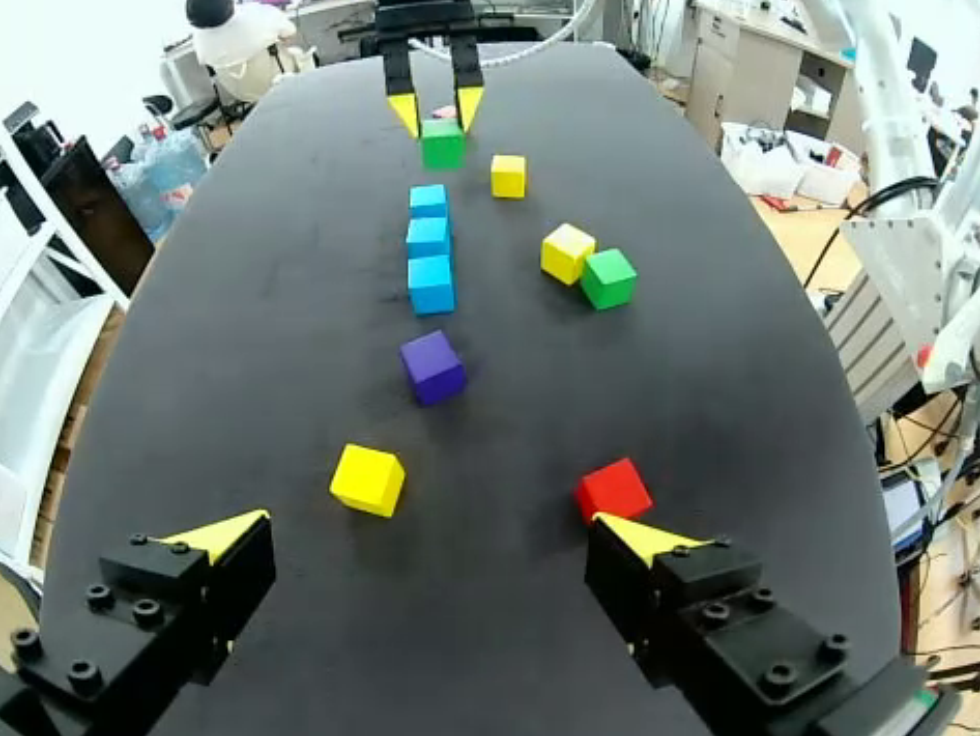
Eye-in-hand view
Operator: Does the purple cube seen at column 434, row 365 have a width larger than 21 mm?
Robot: yes
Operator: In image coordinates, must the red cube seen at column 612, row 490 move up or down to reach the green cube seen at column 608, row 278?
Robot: up
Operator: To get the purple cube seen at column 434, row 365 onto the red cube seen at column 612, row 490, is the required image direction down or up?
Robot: down
